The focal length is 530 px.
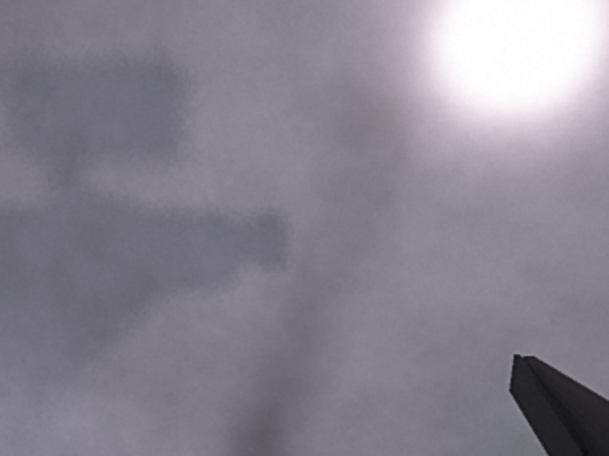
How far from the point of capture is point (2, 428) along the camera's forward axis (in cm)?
47.6

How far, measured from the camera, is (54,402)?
45.8 centimetres

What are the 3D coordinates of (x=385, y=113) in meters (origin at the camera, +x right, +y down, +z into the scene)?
(0.054, -0.076, 0.343)

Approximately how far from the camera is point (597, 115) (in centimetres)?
32.4

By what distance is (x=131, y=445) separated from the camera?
459mm

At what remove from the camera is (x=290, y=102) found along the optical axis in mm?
350

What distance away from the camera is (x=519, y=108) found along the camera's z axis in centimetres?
33.0

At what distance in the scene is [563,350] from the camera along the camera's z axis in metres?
0.375

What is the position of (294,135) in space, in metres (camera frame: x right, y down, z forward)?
(-0.006, -0.064, 0.357)

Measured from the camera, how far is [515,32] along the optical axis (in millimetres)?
316

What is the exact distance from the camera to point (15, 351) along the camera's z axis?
449mm

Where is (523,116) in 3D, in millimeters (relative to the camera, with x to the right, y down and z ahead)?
(140, -72, 331)
